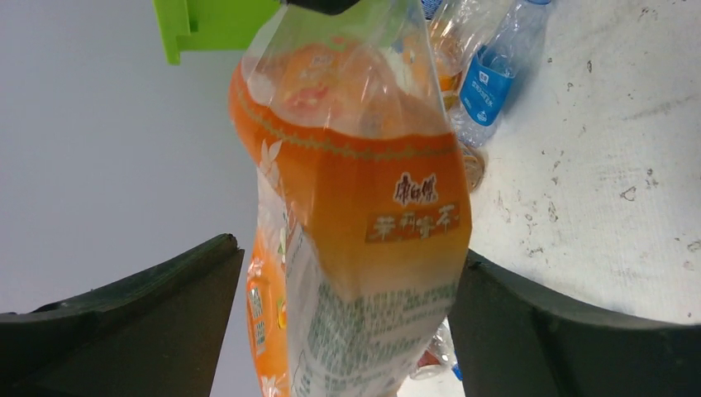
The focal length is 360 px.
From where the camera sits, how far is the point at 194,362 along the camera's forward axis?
108 millimetres

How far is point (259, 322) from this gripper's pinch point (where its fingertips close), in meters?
0.054

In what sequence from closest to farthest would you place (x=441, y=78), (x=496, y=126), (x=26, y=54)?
(x=496, y=126)
(x=441, y=78)
(x=26, y=54)

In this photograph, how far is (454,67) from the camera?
18.25 inches

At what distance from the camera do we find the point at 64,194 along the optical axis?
2.023ft

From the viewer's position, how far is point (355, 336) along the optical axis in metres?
0.081

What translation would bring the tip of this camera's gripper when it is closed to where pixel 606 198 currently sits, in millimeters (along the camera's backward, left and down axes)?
(-179, -244, -21)

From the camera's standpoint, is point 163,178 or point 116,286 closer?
point 116,286

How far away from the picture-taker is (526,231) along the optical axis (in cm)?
41.8

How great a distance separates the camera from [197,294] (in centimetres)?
10.8

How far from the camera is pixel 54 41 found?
0.641 metres

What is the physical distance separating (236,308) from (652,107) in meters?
0.686

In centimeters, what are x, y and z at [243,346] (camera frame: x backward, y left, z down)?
(-69.6, 20.5, 28.0)

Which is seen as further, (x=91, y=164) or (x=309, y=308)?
(x=91, y=164)

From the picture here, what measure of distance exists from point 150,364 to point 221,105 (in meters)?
0.730

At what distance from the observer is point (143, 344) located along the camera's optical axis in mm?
81

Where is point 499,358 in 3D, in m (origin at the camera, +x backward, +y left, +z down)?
(-0.087, -0.037, 0.038)

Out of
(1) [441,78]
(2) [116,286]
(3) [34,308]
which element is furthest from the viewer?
(3) [34,308]

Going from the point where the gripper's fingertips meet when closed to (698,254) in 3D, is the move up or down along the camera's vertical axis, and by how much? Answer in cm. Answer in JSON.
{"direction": "down", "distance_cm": 2.2}

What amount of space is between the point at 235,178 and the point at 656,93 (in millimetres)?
655

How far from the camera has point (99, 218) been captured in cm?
63.2

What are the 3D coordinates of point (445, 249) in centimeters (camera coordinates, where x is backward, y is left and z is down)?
(-8.5, -2.3, 1.1)

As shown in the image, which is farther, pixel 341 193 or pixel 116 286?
pixel 116 286

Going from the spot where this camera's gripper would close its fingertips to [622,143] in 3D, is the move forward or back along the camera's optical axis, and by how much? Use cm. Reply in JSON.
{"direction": "forward", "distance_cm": 16.1}

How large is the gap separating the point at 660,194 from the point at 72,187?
81.2 centimetres

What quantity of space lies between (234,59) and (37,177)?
0.420m

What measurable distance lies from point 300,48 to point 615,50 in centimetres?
34.4
